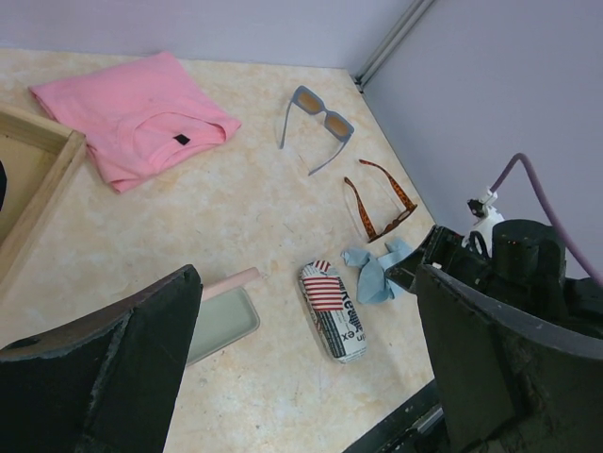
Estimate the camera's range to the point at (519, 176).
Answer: 73.9 cm
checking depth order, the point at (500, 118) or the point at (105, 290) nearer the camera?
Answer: the point at (105, 290)
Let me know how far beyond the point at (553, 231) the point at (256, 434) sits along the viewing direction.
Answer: 7.3 cm
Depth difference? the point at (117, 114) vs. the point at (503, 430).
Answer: 45.1 cm
